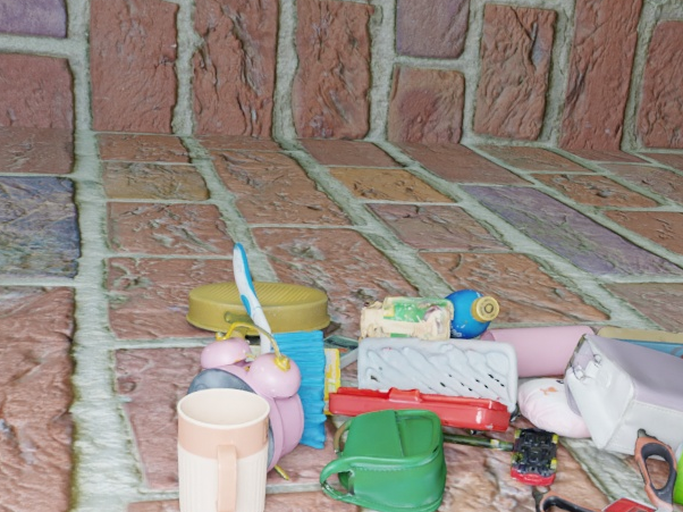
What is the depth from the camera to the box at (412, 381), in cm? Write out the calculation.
Edge pixels: (332, 393), (513, 412)
True span across the view ≈ 19.9 cm
Span in the image = sqrt((513 - 332)^2 + (412 - 393)^2) = 182 px
Focal length ≈ 1040 px
Distance = focal length * true span / span in the image = 1040 * 19.9 / 182 = 113.7 cm
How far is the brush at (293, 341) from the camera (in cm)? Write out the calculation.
Edge pixels: (236, 244), (323, 446)
True span across the view ≈ 25.2 cm
Span in the image = sqrt((323 - 236)^2 + (446 - 244)^2) = 220 px
Distance = focal length * true span / span in the image = 1040 * 25.2 / 220 = 119.1 cm
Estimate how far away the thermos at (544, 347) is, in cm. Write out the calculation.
Edge pixels: (481, 338), (594, 333)
True span across the view ≈ 15.0 cm
Span in the image = sqrt((594 - 481)^2 + (338 - 333)^2) = 113 px
Distance = focal length * true span / span in the image = 1040 * 15.0 / 113 = 138.1 cm
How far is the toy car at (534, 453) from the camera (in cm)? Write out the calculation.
Edge pixels: (533, 427), (533, 486)
True span across the view ≈ 6.2 cm
Span in the image = 486 - 427 = 59 px
Distance = focal length * true span / span in the image = 1040 * 6.2 / 59 = 109.3 cm
